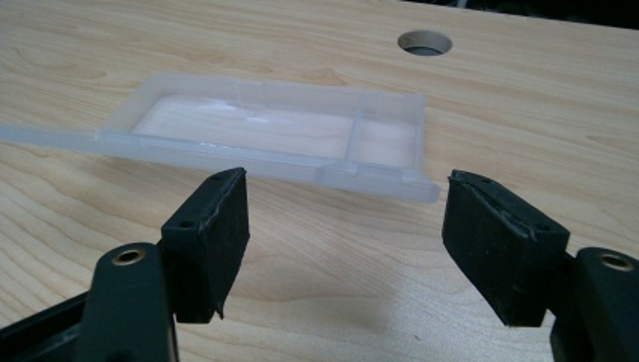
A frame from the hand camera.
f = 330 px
[INFO] the point at (354, 328)/the point at (177, 26) farther from lens: The point at (177, 26)
[INFO] the point at (550, 198) depth: 7 in
[INFO] nearer the camera, the point at (314, 196) or the point at (178, 255): The point at (178, 255)
[INFO] 3D distance between the point at (177, 26) and the point at (484, 329): 15 in
[INFO] camera depth of the point at (442, 193): 8 in
